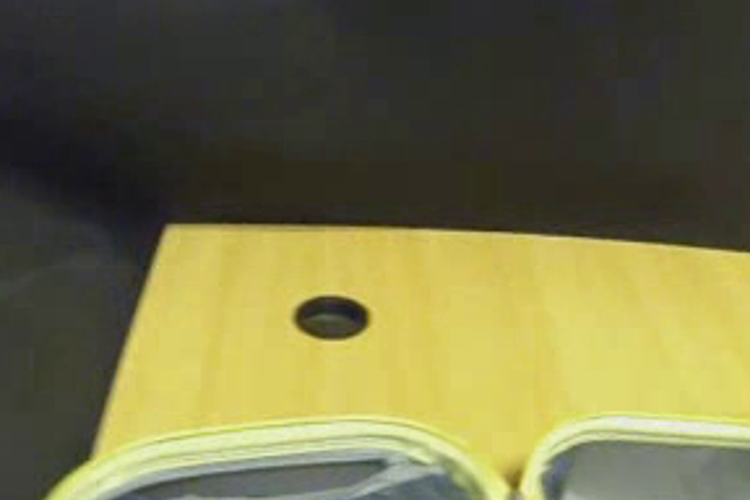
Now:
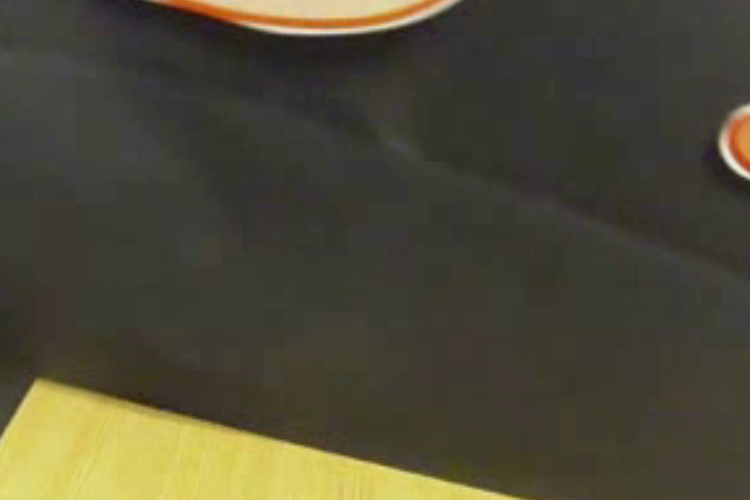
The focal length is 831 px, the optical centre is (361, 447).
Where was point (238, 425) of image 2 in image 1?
[376, 223]
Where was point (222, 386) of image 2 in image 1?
[361, 186]
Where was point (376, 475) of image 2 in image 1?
[529, 249]
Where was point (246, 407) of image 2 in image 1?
[388, 203]
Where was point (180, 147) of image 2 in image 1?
out of view
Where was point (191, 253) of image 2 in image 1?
[304, 52]
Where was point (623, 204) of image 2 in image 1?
out of view
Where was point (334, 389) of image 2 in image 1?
[471, 163]
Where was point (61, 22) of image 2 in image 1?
out of view
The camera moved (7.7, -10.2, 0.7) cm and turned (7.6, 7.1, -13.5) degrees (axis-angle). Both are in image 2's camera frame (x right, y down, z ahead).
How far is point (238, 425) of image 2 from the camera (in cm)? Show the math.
Same point in image 1: (376, 223)
Lens distortion: too large to triangulate
Estimated depth ~ 70.3 cm
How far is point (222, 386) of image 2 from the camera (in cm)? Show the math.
Same point in image 1: (361, 186)
Lens distortion: too large to triangulate
Estimated depth ~ 66.1 cm
